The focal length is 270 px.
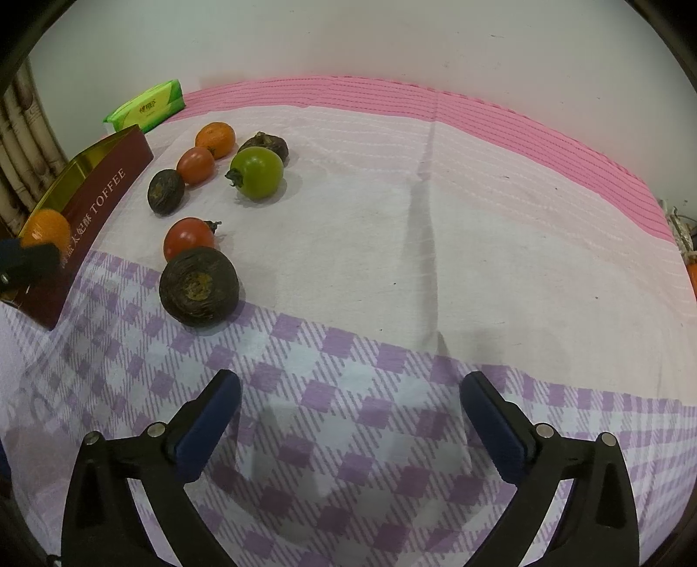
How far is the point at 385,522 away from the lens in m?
0.081

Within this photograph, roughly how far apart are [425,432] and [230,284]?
111mm

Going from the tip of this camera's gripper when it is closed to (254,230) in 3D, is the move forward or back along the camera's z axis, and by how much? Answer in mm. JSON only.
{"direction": "forward", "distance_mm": 28}

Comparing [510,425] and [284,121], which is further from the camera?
[284,121]

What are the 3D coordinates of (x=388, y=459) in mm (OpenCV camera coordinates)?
(16, 68, 96)

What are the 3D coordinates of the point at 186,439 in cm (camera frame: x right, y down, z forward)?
(-4.8, 4.3, 6.1)

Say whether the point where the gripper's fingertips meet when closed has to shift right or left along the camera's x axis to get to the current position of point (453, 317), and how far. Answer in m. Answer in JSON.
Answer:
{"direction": "right", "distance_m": 0.051}

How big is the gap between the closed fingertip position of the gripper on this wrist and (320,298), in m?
0.038

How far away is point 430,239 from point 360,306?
0.202 ft

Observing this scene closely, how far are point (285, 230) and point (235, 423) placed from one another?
111 millimetres

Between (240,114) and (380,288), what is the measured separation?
29.0cm

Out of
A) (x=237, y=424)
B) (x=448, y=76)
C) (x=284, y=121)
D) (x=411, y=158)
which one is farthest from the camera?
(x=448, y=76)

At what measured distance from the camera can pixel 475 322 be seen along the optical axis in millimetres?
127

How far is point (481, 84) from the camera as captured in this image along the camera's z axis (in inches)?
10.70

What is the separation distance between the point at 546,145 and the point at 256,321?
1.284 feet

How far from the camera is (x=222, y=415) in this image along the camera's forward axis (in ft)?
0.289

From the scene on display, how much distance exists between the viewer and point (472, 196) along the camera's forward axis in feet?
0.574

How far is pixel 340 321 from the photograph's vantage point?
0.128 meters

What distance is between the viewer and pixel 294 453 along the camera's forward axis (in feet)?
0.320

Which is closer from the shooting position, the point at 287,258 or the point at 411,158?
the point at 287,258

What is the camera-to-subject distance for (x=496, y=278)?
0.461ft

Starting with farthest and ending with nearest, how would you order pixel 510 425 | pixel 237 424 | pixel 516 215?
1. pixel 516 215
2. pixel 237 424
3. pixel 510 425

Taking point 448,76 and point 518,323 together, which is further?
point 448,76

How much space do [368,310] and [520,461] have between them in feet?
0.311

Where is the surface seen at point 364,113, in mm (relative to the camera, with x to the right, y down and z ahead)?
(16, -196, 242)

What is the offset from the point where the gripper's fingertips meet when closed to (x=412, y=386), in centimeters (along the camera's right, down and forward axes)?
(2.7, 0.4, -1.7)

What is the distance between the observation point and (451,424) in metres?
0.103
